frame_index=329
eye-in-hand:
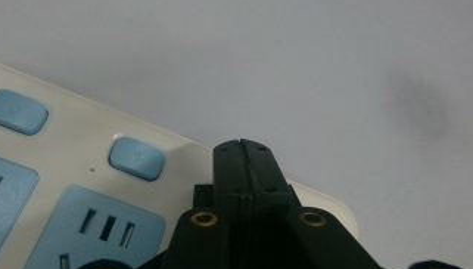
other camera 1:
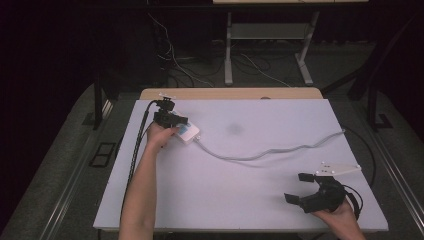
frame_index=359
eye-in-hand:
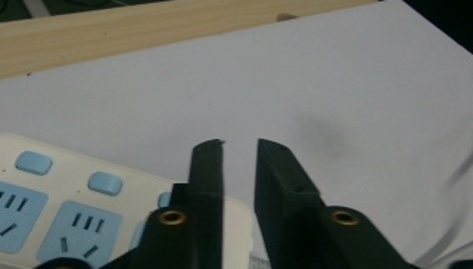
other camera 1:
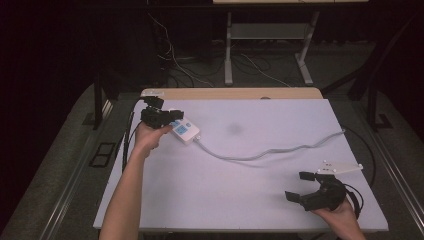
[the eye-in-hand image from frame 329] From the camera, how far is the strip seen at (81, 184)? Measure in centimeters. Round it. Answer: 10cm.
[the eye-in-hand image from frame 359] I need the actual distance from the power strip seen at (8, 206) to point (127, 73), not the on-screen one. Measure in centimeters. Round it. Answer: 16cm.
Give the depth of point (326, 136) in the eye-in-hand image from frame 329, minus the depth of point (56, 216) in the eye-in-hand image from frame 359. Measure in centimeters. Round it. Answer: 3cm.
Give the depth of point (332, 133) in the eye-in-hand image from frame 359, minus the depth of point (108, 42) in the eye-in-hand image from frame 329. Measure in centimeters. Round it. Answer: 16cm.
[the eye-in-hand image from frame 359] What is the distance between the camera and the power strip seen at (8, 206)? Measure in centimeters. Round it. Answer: 16cm.
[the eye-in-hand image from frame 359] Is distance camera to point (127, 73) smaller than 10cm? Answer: No.
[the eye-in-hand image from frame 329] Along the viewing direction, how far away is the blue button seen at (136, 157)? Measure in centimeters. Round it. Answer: 11cm.
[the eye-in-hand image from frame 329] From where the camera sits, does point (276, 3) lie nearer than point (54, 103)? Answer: No.
